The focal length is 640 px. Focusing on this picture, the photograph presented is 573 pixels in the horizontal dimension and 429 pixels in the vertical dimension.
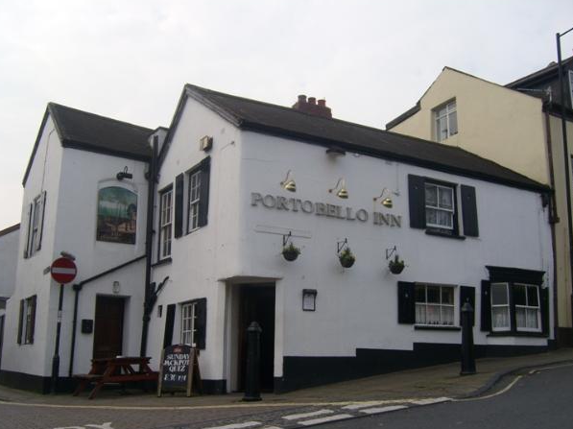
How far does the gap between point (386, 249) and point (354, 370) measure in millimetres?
2909

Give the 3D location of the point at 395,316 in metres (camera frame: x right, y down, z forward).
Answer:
(2.49, 2.32, 14.49)

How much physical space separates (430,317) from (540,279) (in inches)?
159

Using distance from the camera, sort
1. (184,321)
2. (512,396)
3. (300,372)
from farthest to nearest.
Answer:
(184,321) > (300,372) > (512,396)

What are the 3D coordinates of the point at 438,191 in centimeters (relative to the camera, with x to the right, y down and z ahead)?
(388, -59, 1633)

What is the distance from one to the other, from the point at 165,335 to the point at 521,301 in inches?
366

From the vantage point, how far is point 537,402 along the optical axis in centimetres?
878

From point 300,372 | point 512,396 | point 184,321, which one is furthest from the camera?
point 184,321

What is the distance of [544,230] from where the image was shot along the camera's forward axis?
1802 cm

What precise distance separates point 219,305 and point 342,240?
3.04 metres

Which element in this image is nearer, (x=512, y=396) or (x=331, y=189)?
(x=512, y=396)

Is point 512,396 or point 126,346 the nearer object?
point 512,396

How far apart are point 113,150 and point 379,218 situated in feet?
24.6

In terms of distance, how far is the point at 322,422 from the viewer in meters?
8.08

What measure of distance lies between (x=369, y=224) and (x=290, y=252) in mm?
2563

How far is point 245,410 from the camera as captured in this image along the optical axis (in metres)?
9.67

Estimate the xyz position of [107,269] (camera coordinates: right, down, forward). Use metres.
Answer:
(-4.71, 1.44, 16.65)

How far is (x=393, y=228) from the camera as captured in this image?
14961mm

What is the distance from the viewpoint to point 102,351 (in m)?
16.2

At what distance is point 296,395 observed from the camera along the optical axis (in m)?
11.7

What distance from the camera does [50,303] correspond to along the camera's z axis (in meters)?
15.6

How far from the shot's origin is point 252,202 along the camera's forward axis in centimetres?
1311

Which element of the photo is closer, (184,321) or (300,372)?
(300,372)
